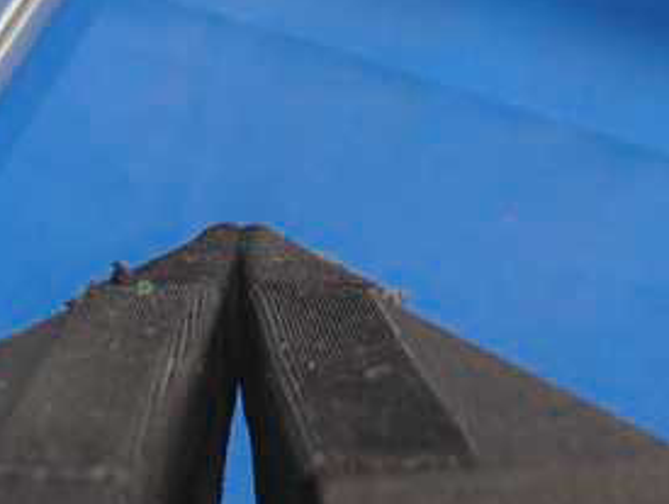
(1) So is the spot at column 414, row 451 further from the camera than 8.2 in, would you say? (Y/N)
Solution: N
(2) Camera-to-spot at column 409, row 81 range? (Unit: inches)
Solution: 11.8 in
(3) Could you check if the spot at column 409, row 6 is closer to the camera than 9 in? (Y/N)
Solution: N
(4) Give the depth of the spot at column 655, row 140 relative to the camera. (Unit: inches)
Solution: 11.6 in
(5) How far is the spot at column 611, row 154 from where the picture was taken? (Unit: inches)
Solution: 11.5 in
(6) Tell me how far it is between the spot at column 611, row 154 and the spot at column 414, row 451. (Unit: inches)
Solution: 8.4 in
